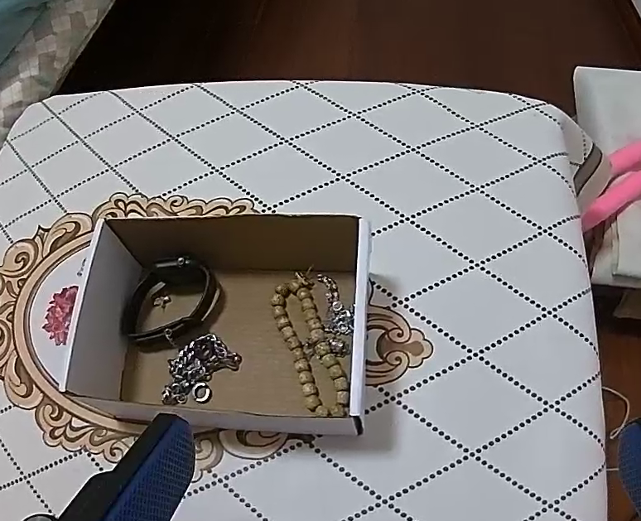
| the open white cardboard box at (87, 307) distance from lens | 301 millimeters |
| the point at (279, 185) distance from lens | 405 millimeters |
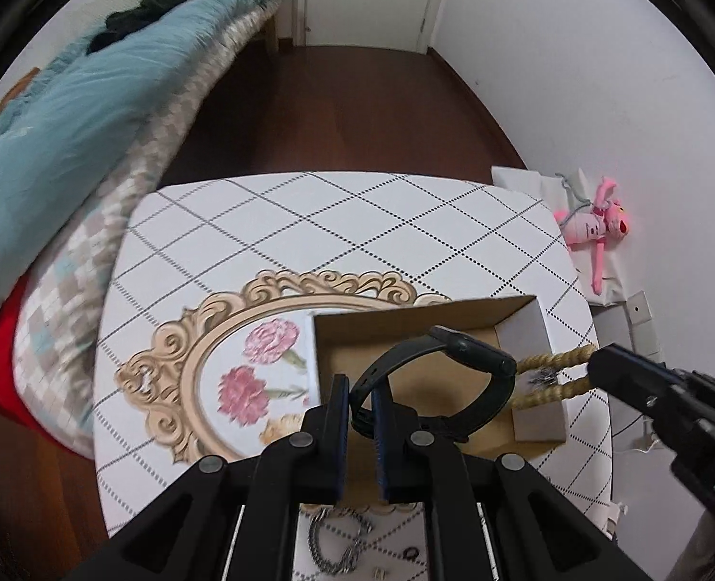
| the point at (450, 61) distance from lens | 1367 millimeters |
| the point at (458, 469) distance from lens | 64 millimeters |
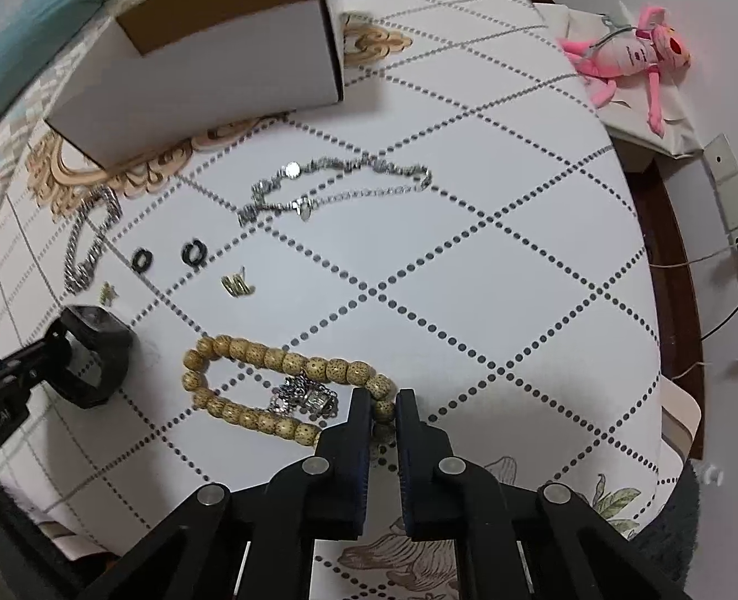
| the point at (155, 222) distance from lens | 161 millimeters |
| the point at (286, 283) distance from lens | 146 millimeters |
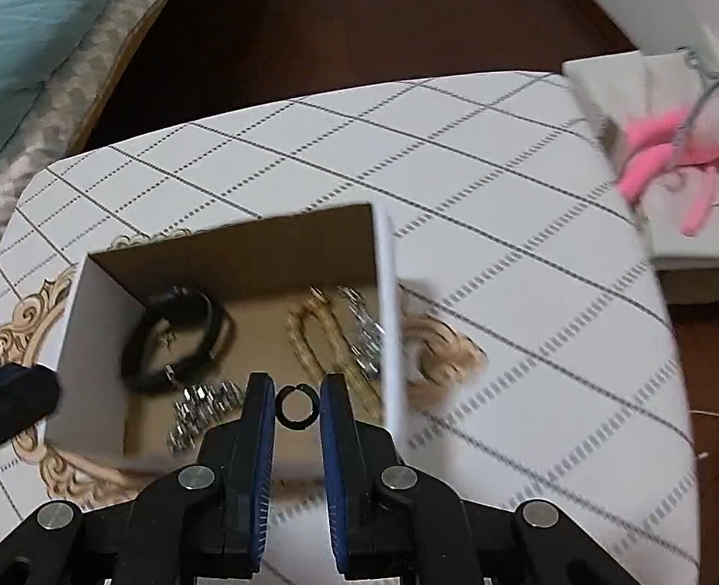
| the point at (372, 142) distance from lens | 335 millimeters |
| the point at (239, 1) distance from lens | 1467 millimeters |
